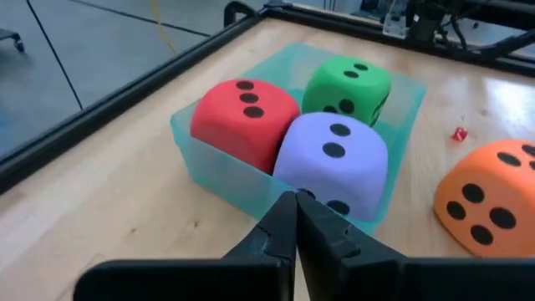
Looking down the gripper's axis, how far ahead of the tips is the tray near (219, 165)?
0.109 m.
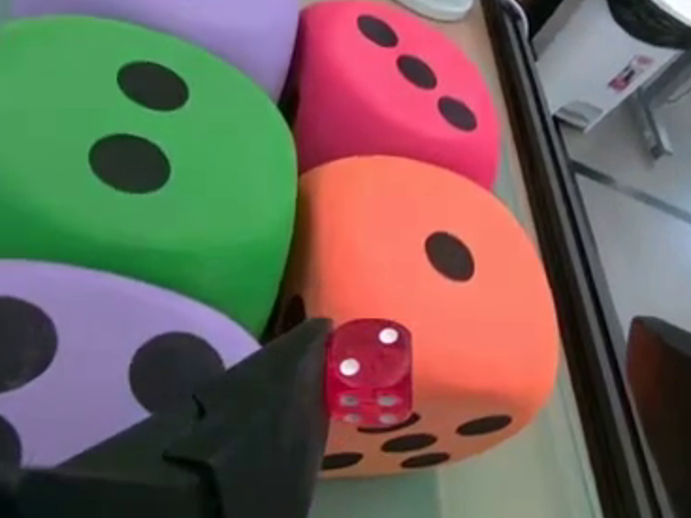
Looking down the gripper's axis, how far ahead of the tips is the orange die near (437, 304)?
0.049 m.
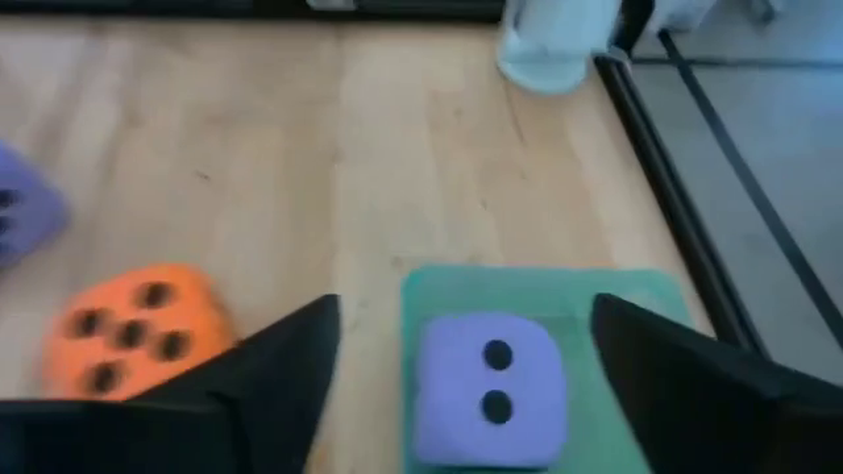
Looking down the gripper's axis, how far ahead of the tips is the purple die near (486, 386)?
0.087 m.
